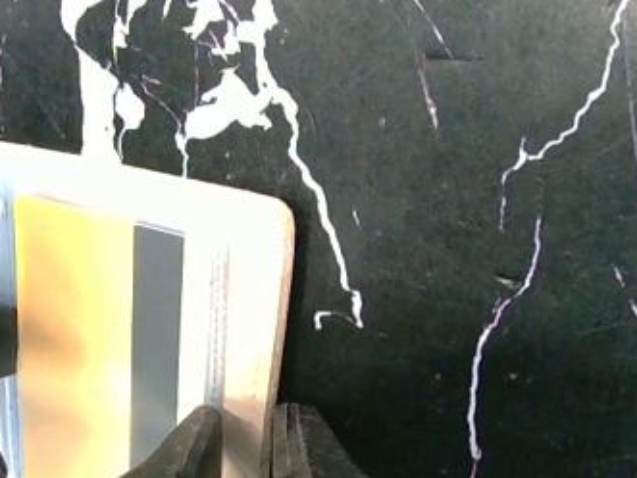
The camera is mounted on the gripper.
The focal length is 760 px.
Of the two, point (164, 103) and point (14, 344), which one is farther back?
[A] point (14, 344) [B] point (164, 103)
A
Of the two, point (333, 257) and point (607, 78), which one is farther back?
[A] point (333, 257) [B] point (607, 78)
A
How far are point (443, 349) and point (526, 89) from each other?
[A] 25 mm [B] 45 mm
B
distance camera point (385, 388)
[A] 139 mm [B] 29 mm [C] 83 mm [D] 49 mm
A
Looking at this photo, what's the depth of point (443, 349)?
[A] 189 mm [B] 133 mm [C] 269 mm
B
What distance separates point (526, 89) from the camera?
[A] 120 mm [B] 58 mm [C] 246 mm
A
